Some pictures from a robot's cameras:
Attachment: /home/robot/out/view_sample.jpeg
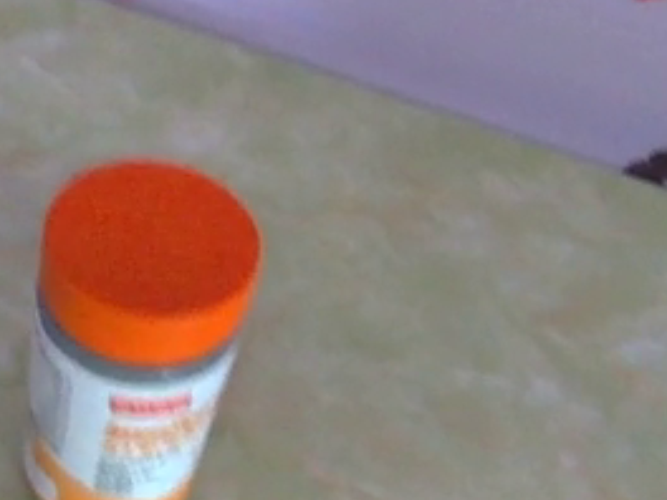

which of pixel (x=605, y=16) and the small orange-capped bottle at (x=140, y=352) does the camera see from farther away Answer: pixel (x=605, y=16)
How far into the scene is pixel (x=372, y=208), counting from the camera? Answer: 42.5 cm
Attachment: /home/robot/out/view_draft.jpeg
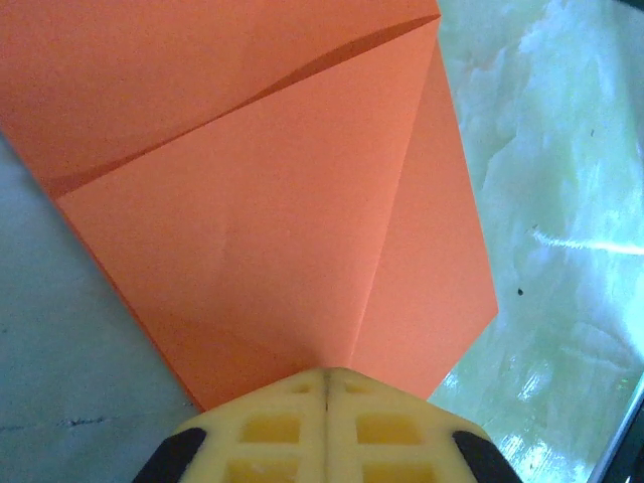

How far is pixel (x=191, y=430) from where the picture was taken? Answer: 6.4 cm
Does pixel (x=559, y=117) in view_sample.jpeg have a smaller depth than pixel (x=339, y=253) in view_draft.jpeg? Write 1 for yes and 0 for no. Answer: 0
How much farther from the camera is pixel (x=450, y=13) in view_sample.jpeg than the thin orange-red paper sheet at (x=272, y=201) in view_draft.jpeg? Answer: 40.1 cm
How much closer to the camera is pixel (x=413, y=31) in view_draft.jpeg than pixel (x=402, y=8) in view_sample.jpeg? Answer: 38.6 cm
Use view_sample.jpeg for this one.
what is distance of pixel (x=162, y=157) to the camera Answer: 41.3 cm
